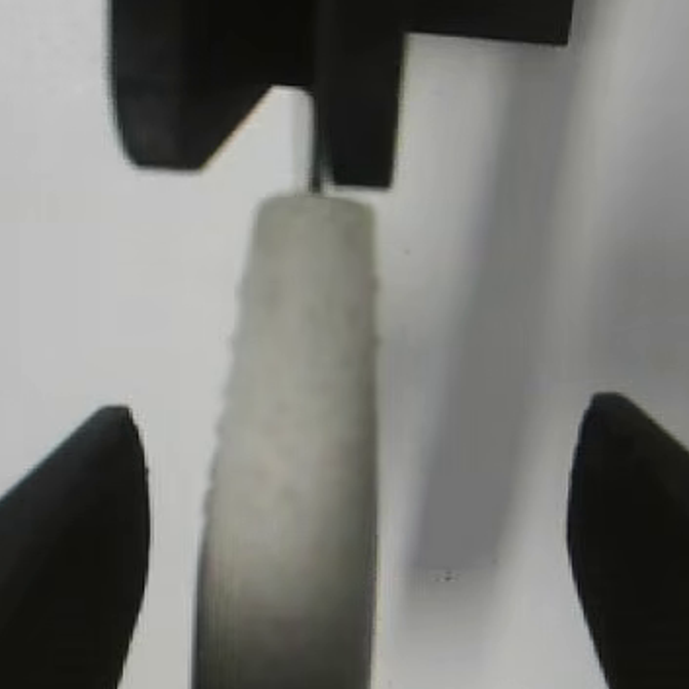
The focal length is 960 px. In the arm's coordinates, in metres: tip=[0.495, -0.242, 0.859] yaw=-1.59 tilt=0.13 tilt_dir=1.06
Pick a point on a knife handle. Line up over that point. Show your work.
Knife handle: pixel (291, 490)
Going straight down, the gripper lands at: (361, 480)
Gap right in the image ≈ -0.002 m
Gap up in the image ≈ 0.024 m
Image right, in the arm's axes = (cos(yaw), sin(yaw)) = (cos(-1.59), sin(-1.59)) = (-0.019, -1.000)
Image up, in the arm's axes = (-sin(yaw), cos(yaw)) = (1.000, -0.019)
Move = gap right × image right + gap up × image up = -0.002 × (-0.019, -1.000) + 0.024 × (1.000, -0.019) = (0.024, 0.002) m
New position = tip + move = (0.495, -0.242) + (0.024, 0.002) = (0.519, -0.240) m
Length of the move = √(0.024² + 0.002²) = 0.024 m
Lined up before moving (within 0.02 m)? 0.024 ≥ 0.02, so no
